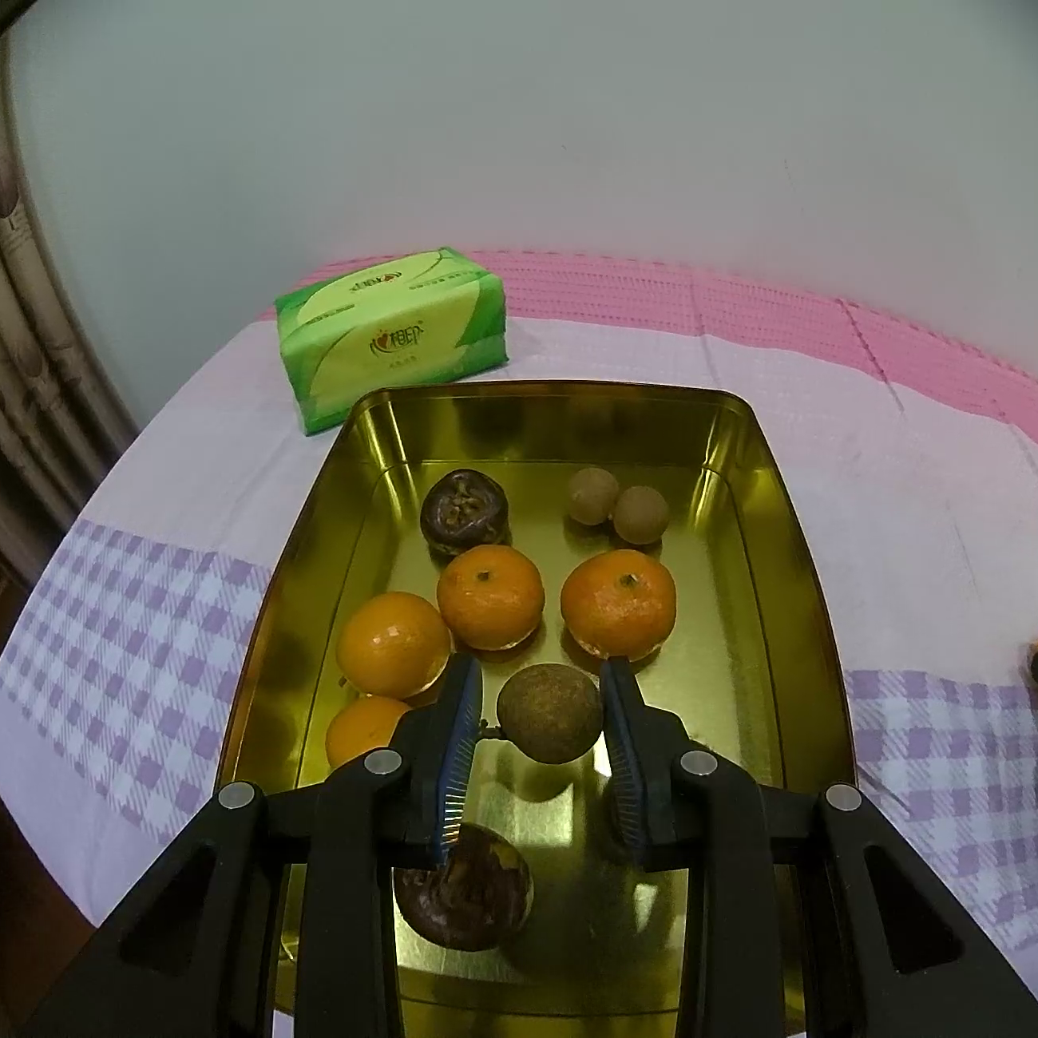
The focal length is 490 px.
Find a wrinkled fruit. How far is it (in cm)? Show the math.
Position in the image: (464, 512)
Edge pixels: (420, 528), (506, 498)
Apparent size = sqrt((506 - 420)**2 + (528 - 498)**2) = 91 px
Actual size ~ 3.8 cm
Distance = focal length * actual size / apparent size = 490 * 3.8 / 91 = 20.5 cm
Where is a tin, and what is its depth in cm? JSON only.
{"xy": [784, 513], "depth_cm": 16.0}
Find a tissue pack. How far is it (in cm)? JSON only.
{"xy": [390, 334], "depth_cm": 24.5}
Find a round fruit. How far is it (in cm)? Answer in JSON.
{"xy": [549, 713], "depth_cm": 10.4}
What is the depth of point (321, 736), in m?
0.158
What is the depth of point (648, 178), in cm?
34.9
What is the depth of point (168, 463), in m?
0.262
